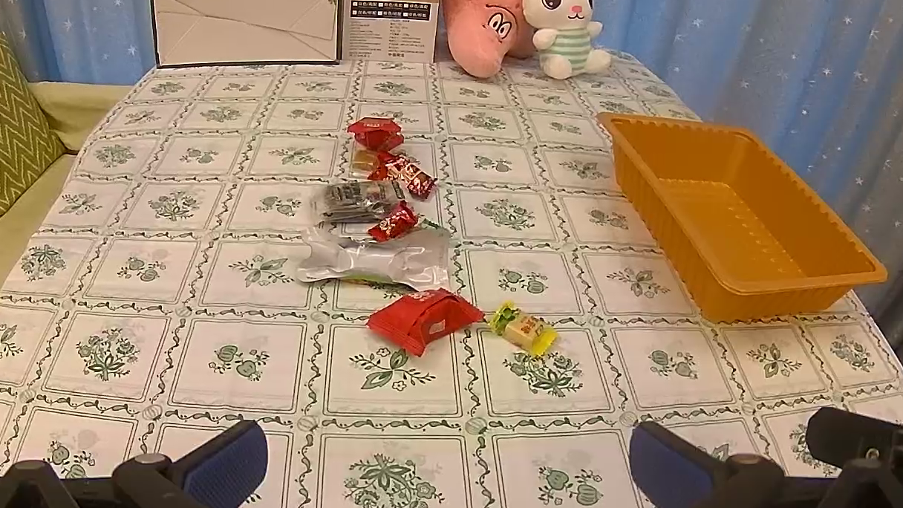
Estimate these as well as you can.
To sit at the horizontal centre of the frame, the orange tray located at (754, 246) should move left.
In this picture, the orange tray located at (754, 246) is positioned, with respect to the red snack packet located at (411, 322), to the right.
